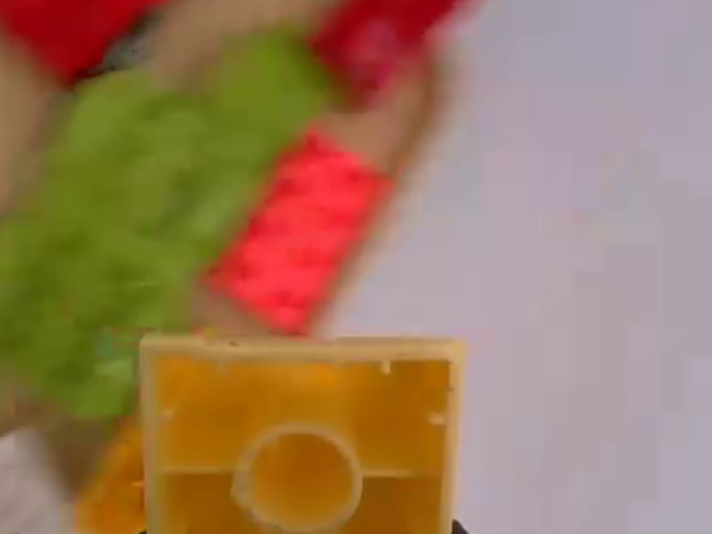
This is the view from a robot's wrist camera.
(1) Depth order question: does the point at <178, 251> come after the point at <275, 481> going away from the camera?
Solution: yep
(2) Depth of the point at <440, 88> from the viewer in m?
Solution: 0.271
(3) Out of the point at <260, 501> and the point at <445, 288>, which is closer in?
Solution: point at <260, 501>
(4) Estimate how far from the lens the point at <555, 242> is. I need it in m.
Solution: 0.278
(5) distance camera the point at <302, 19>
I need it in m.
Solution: 0.255
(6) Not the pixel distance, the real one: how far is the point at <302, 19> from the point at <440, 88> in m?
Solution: 0.056
